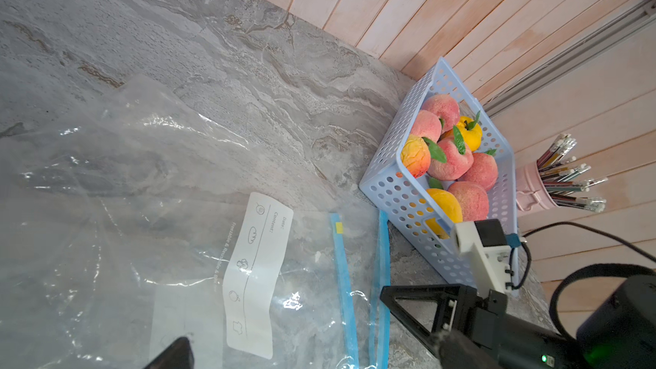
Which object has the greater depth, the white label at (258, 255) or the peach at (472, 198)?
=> The peach
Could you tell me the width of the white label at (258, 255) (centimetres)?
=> 4.9 cm
